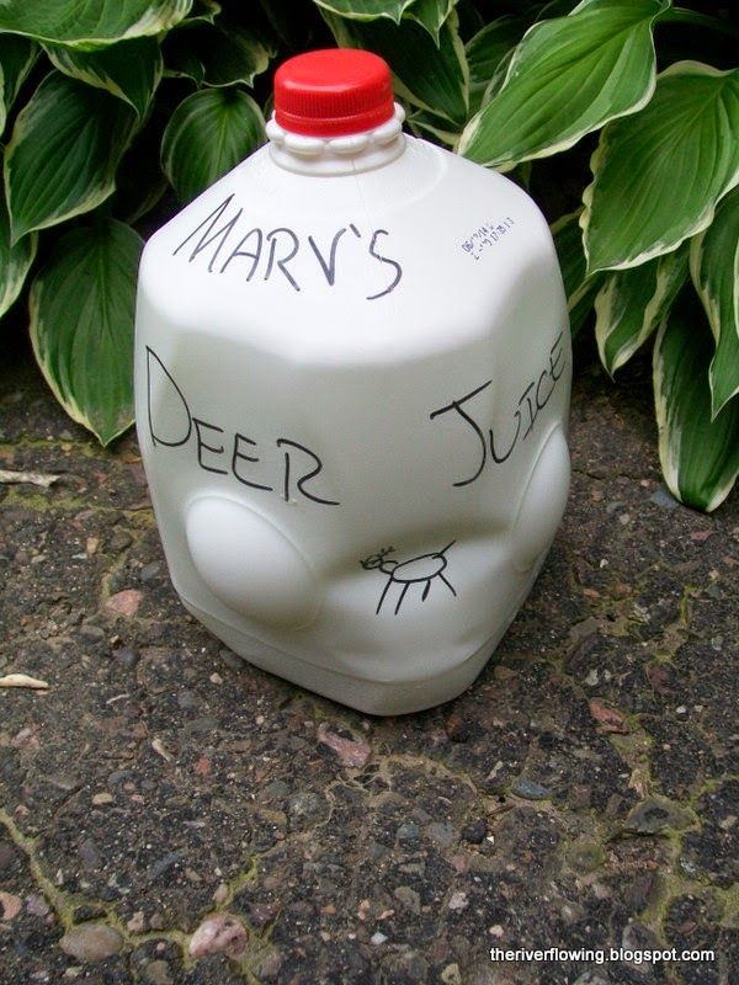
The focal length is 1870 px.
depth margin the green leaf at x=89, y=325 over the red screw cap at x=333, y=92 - 271 mm.
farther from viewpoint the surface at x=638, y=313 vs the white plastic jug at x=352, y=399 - The surface at x=638, y=313.
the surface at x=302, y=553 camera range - 649 mm.
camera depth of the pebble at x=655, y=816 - 689 mm.
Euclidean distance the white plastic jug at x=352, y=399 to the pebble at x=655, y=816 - 202 mm.
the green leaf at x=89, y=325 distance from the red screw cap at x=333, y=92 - 302 mm.
